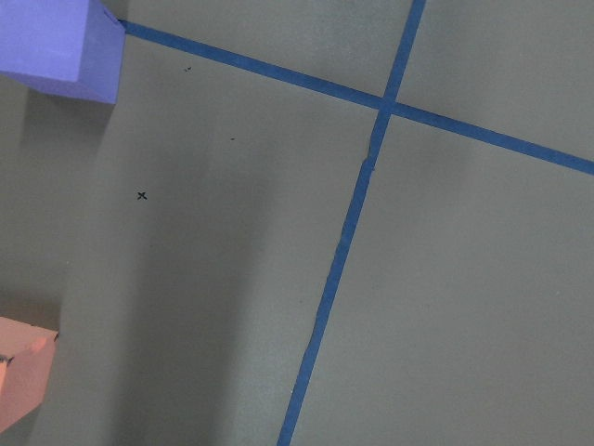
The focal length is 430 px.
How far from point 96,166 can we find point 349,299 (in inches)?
8.95

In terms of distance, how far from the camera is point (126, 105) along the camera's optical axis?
0.34 metres

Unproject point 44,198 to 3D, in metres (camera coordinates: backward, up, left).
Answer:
(-0.340, 0.018, 0.201)

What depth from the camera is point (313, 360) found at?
346mm

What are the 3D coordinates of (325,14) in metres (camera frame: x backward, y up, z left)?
(-0.338, 0.163, -0.021)

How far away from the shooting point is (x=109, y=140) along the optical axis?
0.34 meters

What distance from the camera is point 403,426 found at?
348mm

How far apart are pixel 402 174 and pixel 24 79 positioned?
282 millimetres

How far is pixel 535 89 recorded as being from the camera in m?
0.34

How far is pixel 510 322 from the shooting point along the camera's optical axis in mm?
347

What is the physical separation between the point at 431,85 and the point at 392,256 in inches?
5.48

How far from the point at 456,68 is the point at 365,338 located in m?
0.23

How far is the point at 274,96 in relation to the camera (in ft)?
1.11

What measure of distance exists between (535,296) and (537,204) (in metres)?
0.07

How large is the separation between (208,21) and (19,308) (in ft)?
0.90

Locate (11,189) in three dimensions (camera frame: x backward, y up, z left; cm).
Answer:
(-33.9, 2.6, 22.7)

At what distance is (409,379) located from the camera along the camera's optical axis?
1.140ft

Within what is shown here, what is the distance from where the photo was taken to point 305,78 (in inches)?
13.33
